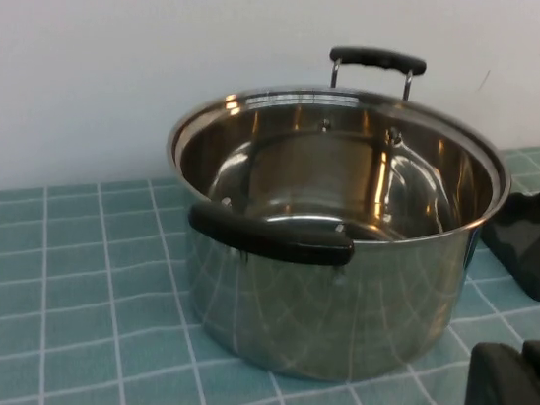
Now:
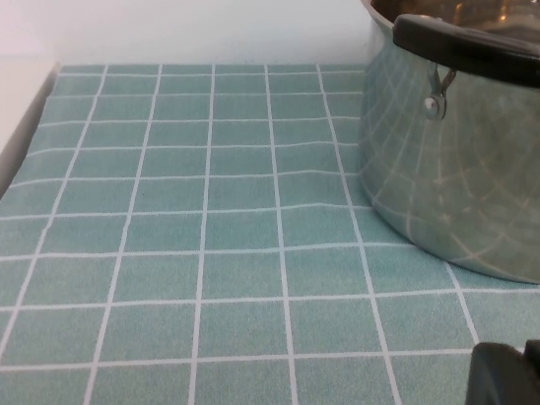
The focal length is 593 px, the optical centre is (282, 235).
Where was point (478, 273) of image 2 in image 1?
[296, 378]
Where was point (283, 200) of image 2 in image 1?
[120, 328]
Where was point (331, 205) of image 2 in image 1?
[166, 327]
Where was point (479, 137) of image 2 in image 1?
[276, 276]
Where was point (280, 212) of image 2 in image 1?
[118, 341]
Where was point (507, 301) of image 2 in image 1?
[321, 401]
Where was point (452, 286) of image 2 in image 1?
[275, 394]
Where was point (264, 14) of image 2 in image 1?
[92, 138]
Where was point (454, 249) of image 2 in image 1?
[274, 362]
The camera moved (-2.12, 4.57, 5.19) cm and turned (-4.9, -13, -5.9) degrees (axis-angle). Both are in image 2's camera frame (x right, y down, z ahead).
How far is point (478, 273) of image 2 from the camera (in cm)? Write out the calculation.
In image 1: (296, 378)
Lens distortion: small
Without the rotation = (296, 378) rotated by (4.9, 13, 5.9) degrees = (420, 336)
Shift in y = 336 − 273 = 63 px
Pixels from centre = 336 − 235 = 101 px
Depth = (focal length × move down − pixels from centre × move ahead) ÷ shift = (593 × 4.57 − 101 × 5.19) ÷ 63 = (2710.01 − 524.19) ÷ 63 = 2185.82 ÷ 63 = 34.7 cm
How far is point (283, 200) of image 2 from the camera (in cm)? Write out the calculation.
In image 1: (120, 328)
Lens distortion: small
Without the rotation = (120, 328) rotated by (4.9, 13, 5.9) degrees = (253, 265)
Shift in y = 265 − 200 = 65 px
Pixels from centre = 265 − 235 = 30 px
Depth = (focal length × move down − pixels from centre × move ahead) ÷ shift = (593 × 4.57 − 30 × 5.19) ÷ 65 = (2710.01 − 155.7) ÷ 65 = 2554.31 ÷ 65 = 39.3 cm
